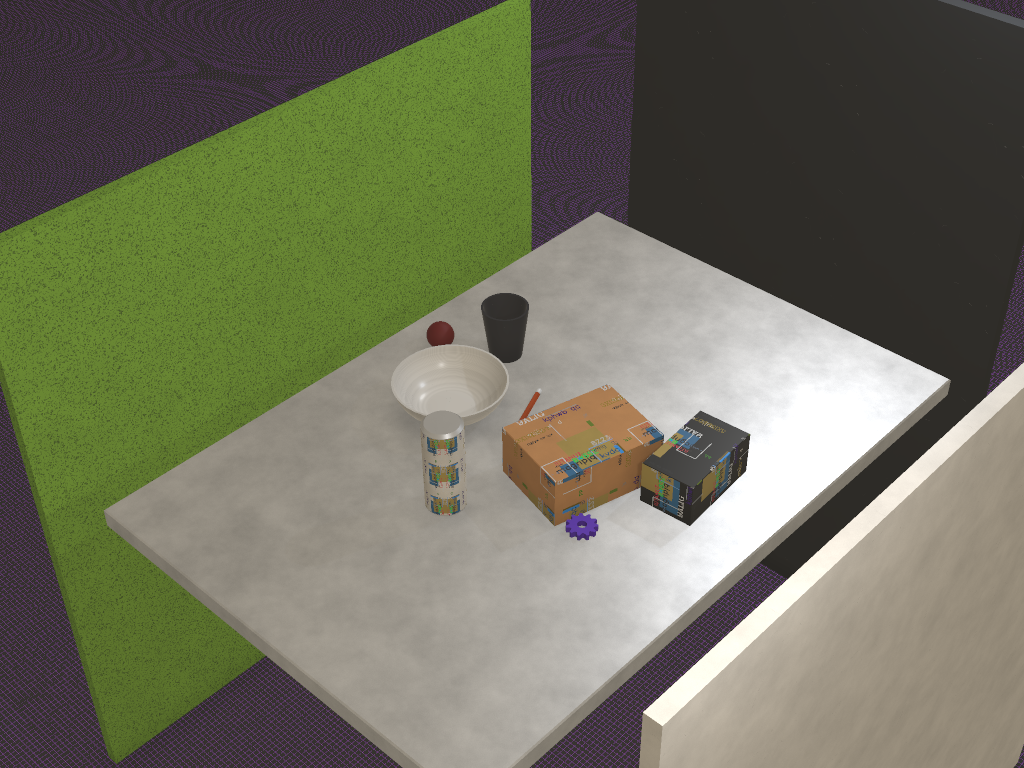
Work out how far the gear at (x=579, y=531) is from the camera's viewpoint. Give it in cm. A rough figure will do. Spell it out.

one hundred eighty-two centimetres

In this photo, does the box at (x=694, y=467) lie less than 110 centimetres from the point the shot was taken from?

no

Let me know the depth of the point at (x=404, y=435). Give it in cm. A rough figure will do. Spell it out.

one hundred ninety-seven centimetres

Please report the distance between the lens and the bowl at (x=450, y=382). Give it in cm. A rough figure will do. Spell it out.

two hundred five centimetres

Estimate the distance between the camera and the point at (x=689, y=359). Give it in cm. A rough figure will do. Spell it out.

two hundred ten centimetres

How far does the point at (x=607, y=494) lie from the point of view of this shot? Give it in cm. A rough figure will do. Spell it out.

one hundred eighty-six centimetres

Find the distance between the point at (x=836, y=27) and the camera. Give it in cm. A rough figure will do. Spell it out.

two hundred three centimetres

